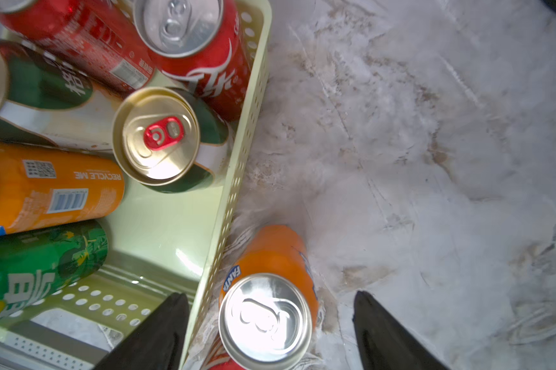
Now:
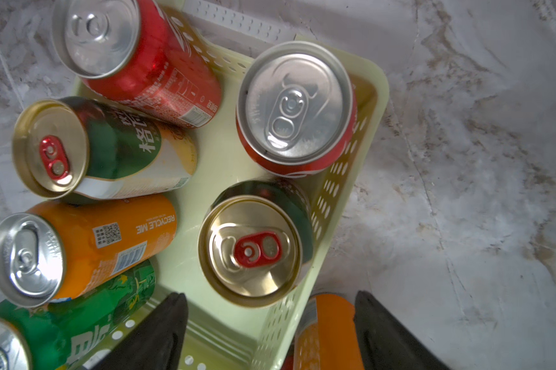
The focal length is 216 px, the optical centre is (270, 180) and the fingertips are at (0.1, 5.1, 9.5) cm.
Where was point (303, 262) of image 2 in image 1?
[203, 140]
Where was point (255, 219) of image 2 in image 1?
[160, 109]
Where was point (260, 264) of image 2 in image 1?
[166, 144]
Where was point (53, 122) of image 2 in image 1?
out of view
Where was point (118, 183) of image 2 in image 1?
[45, 116]
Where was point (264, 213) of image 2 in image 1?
[167, 103]
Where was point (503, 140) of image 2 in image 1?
[395, 69]
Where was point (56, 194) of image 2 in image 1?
out of view
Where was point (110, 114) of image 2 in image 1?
[33, 55]
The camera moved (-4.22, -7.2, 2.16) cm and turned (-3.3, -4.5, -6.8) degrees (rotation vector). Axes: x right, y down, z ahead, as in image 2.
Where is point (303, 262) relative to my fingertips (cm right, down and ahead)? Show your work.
Same point in image 1: (203, 140)
Lens distortion: small
With the camera's turn undone = (203, 140) rotated by (3.3, 4.5, 6.8) degrees = (226, 121)
Parallax in y = 121 - 262 = -141 px
Pixels from centre = 121 - 180 = -59 px
Depth = (focal length * move down - pixels from centre * move ahead) / parallax = (216 * (-7.2) - (-59) * 2.16) / (-141) = (-1555.2 - (-127.44)) / (-141) = -1427.76 / (-141) = 10.1 cm
Right of the camera ≈ 1.5 cm
Down from the camera ≈ 3.6 cm
From the fingertips = (right, down, depth) - fingertips = (1.5, 3.6, 10.1) - (0.1, 5.1, 9.5) = (1.4, -1.5, 0.6) cm
Would closing now pinch that exact spot? maybe
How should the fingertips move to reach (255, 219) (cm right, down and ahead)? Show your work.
Same point in image 1: (160, 109)
Lens distortion: small
With the camera's turn undone = (160, 109) rotated by (3.3, 4.5, 6.8) degrees = (188, 86)
Parallax in y = 86 - 219 = -133 px
Pixels from centre = 86 - 180 = -94 px
Depth = (focal length * move down - pixels from centre * move ahead) / parallax = (216 * (-7.2) - (-94) * 2.16) / (-133) = (-1555.2 - (-203.04)) / (-133) = -1352.16 / (-133) = 10.2 cm
Right of the camera = (x - centre x) * depth / focal length = (255 - 270) * 10.2 / 216 = -0.7 cm
Down from the camera = (y - centre y) * depth / focal length = (219 - 180) * 10.2 / 216 = 1.8 cm
From the fingertips = (right, down, depth) - fingertips = (-0.7, 1.8, 10.2) - (0.1, 5.1, 9.5) = (-0.8, -3.3, 0.7) cm
Would closing now pinch that exact spot? no
